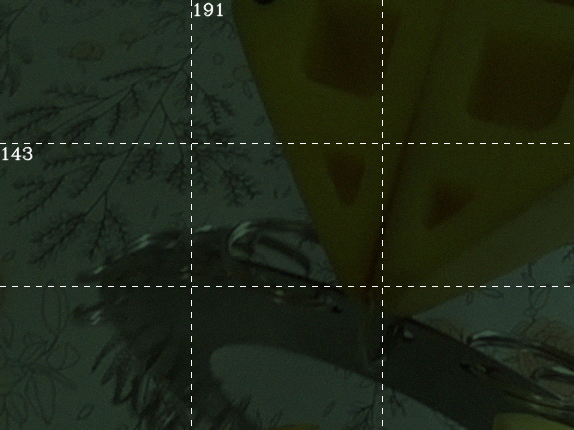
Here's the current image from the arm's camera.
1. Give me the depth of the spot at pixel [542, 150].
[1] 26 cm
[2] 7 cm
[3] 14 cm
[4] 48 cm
2
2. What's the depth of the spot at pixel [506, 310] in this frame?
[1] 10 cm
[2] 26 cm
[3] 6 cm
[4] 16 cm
2
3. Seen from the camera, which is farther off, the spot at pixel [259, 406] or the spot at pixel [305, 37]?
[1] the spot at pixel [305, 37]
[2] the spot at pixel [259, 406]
2
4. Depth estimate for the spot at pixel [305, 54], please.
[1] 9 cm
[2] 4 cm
1
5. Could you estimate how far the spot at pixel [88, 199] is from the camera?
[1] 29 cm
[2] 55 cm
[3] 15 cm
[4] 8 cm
1
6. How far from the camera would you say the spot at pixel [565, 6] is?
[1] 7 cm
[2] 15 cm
1
